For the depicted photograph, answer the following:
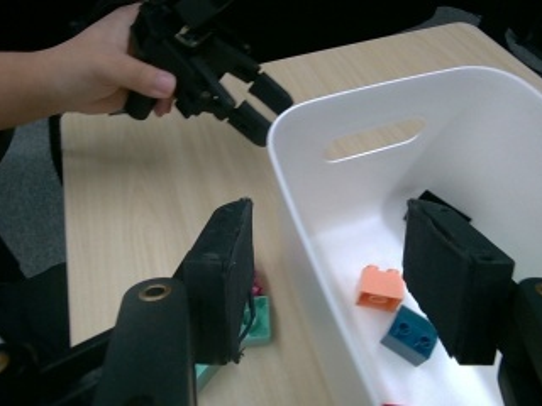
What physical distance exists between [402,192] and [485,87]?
116 mm

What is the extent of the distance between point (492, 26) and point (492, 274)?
1.748m

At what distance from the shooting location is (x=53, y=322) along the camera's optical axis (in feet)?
1.212

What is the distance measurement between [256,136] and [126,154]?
0.179m

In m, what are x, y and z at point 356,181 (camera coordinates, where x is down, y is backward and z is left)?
(-0.017, -0.299, -0.071)

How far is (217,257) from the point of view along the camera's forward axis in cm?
7.2

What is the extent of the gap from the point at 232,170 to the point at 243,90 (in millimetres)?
132

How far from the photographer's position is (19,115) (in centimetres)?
32.2

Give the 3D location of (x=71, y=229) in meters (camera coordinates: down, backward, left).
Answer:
(0.025, -0.357, 0.186)

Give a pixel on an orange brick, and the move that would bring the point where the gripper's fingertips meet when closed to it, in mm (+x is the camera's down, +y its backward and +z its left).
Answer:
(380, 286), offset (56, -165, -67)

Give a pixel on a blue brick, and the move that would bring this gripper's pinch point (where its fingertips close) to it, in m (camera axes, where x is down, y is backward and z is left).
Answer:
(412, 335), offset (0.085, -0.140, -0.083)

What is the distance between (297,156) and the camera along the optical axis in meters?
0.251

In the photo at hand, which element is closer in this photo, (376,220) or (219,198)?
(376,220)

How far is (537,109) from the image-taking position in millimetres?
222

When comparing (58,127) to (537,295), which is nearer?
(537,295)

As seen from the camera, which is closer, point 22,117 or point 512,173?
point 512,173

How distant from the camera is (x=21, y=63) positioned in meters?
0.300

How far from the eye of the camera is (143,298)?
6.7cm

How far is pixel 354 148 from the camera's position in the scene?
40.2 cm
